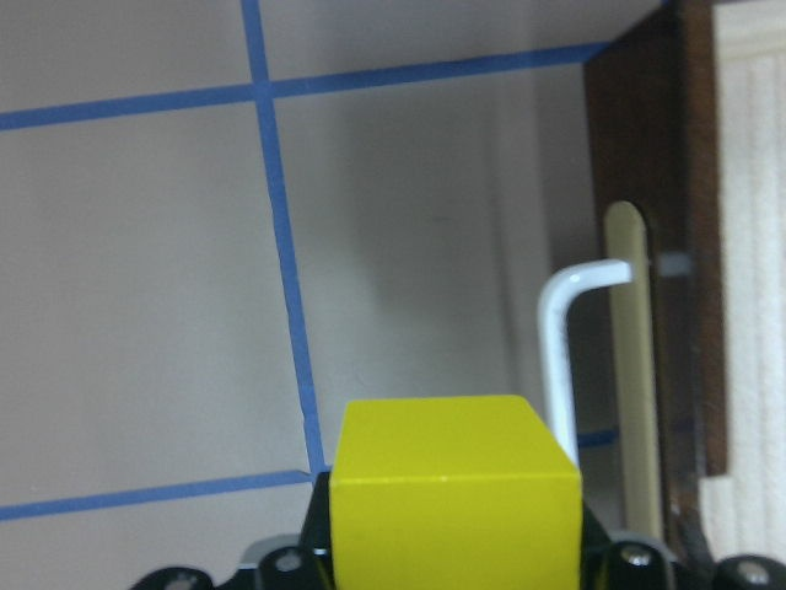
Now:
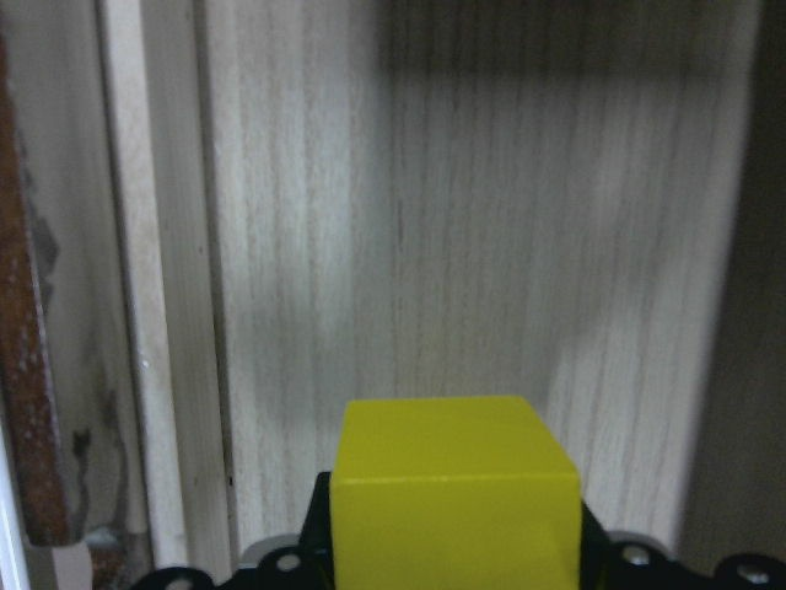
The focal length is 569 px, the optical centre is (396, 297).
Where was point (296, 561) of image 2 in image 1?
on the gripper
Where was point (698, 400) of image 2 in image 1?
out of view
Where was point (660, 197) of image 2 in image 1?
out of view
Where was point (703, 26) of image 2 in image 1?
out of view
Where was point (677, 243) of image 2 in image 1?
out of view
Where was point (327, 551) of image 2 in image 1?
on the gripper
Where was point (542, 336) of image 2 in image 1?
out of view
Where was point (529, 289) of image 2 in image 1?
out of view
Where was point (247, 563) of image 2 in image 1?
on the gripper
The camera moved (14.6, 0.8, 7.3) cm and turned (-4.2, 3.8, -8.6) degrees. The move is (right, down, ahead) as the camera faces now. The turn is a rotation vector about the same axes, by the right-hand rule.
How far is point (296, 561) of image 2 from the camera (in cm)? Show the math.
Match in image 1: it moves with the camera, so can't triangulate
Depth ≈ 11.1 cm
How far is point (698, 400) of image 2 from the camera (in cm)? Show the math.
Match in image 1: out of view, so can't triangulate
Depth ≈ 18.9 cm
